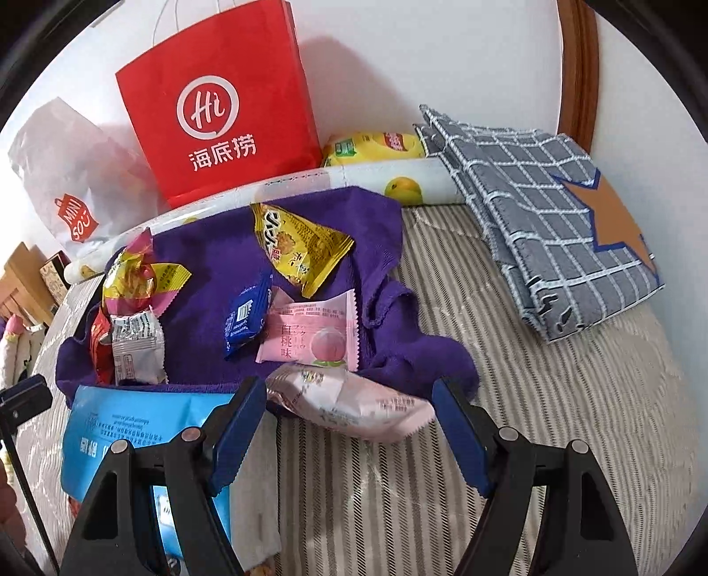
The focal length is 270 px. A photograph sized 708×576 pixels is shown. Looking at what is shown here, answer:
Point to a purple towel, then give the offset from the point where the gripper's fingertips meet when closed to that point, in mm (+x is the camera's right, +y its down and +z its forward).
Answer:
(199,319), offset (-134, -26, 85)

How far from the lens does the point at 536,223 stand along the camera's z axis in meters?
0.198

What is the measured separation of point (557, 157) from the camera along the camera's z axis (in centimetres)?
25.2

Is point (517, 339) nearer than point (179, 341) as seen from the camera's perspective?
Yes

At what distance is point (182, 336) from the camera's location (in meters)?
0.205

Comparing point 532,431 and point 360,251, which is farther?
point 360,251

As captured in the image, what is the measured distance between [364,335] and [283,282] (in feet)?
0.301

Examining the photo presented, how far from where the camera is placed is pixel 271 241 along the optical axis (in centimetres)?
20.9

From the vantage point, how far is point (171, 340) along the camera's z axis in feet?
0.667

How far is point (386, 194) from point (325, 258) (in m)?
0.110

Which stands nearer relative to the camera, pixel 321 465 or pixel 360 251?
pixel 321 465

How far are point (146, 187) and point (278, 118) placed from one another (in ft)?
0.796

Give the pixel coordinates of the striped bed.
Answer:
(552, 398)

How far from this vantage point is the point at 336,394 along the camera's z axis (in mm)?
108

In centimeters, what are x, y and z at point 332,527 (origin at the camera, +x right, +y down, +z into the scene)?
(-1.0, 12.1, 11.4)

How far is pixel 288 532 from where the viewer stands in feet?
0.370

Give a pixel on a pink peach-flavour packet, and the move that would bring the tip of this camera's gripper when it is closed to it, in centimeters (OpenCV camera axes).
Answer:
(309, 336), offset (-2.6, -1.9, 3.7)

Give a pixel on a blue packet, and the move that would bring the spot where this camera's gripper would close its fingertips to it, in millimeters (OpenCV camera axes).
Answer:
(246, 319), offset (-64, -29, 27)

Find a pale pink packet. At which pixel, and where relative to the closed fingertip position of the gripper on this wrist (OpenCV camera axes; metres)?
(354, 407), offset (0.001, 0.004, -0.022)

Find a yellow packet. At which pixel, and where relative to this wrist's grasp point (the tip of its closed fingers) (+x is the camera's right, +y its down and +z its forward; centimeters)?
[301,247], offset (-3.9, -8.3, 7.8)

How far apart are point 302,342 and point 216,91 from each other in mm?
292

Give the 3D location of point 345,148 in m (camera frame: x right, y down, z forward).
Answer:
(-0.005, -0.209, 0.313)

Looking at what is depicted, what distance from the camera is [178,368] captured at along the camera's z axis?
0.609 ft
